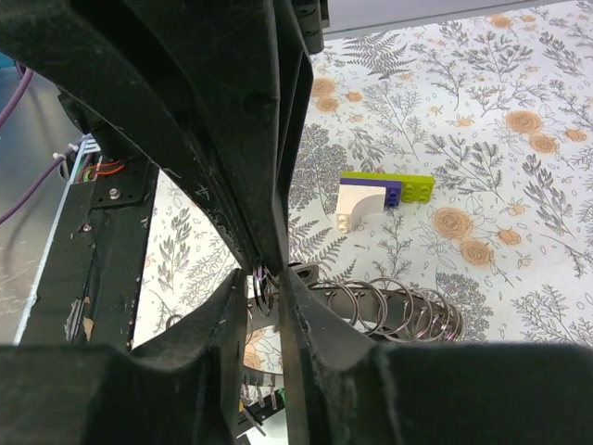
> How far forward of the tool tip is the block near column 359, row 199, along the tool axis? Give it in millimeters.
205
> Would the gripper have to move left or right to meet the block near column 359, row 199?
right
